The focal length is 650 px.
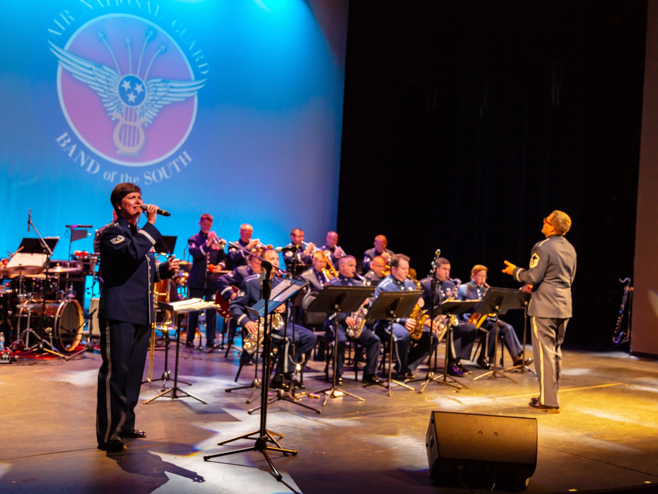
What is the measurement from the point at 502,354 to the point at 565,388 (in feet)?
3.74

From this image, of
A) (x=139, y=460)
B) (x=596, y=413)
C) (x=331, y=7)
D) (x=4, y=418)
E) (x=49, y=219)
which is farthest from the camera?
(x=331, y=7)

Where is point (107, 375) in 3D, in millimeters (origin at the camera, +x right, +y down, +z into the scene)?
(-1322, 769, 3926)

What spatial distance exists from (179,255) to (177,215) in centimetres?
71

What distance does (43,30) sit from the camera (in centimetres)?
899

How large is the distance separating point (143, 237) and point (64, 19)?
21.5ft

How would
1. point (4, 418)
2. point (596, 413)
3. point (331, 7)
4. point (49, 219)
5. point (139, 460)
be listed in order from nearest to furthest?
point (139, 460) < point (4, 418) < point (596, 413) < point (49, 219) < point (331, 7)

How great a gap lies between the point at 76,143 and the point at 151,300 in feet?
19.9

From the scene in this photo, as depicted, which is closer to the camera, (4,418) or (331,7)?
(4,418)

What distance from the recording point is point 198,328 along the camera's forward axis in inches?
356

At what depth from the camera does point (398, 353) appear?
7075 millimetres

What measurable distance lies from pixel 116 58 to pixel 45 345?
426 centimetres

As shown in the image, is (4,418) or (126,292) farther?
(4,418)

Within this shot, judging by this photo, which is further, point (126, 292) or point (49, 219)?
point (49, 219)

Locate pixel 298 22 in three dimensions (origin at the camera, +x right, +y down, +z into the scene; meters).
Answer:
(-0.53, -3.90, 11.30)

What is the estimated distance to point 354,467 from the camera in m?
3.89

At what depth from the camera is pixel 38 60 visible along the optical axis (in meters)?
8.99

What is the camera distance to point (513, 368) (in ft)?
25.8

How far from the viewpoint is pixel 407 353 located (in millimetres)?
7085

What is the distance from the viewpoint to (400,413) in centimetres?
544

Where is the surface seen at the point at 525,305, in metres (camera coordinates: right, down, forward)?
(2.36, 0.70, 7.79)

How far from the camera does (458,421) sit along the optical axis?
3.59m

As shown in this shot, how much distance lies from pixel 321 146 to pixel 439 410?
22.6ft
